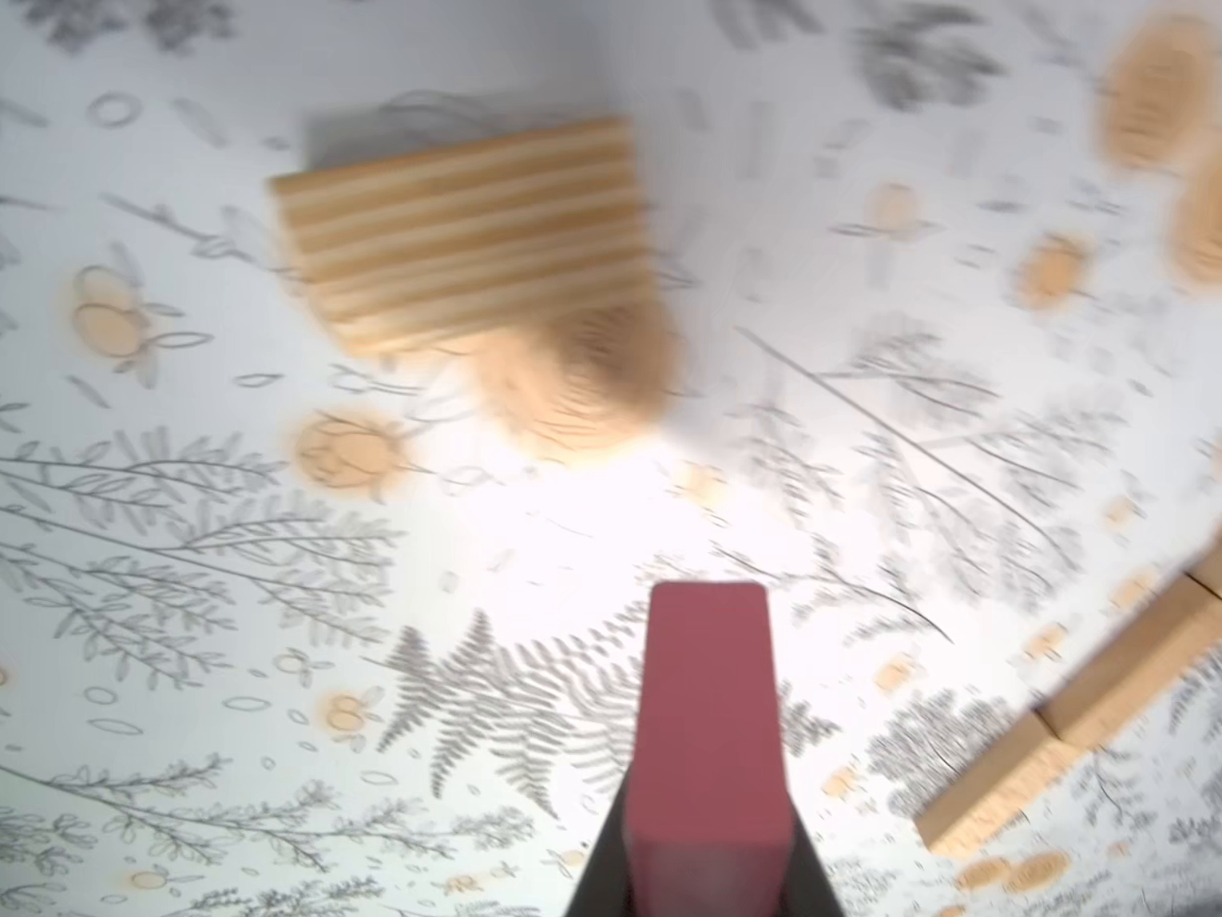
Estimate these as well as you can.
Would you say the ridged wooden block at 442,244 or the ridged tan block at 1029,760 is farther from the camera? I'd go with the ridged tan block.
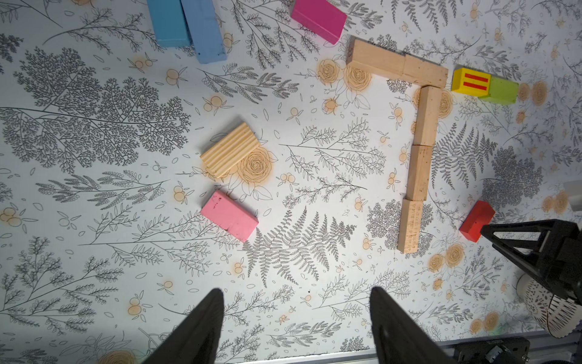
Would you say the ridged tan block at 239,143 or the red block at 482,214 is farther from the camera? I'd go with the red block.
